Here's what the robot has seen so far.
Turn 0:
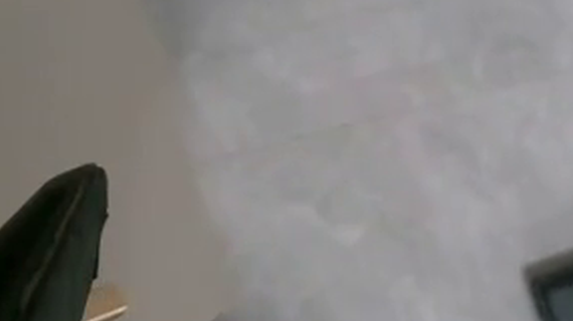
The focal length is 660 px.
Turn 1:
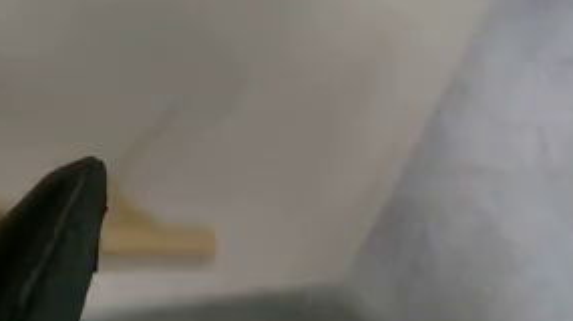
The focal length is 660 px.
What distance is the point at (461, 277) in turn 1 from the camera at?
74.3 cm
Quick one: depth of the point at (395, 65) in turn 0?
81.8 cm
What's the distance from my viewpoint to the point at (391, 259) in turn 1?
76.9 cm
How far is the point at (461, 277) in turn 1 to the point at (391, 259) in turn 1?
8.4 cm
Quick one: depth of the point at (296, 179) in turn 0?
80.6 cm
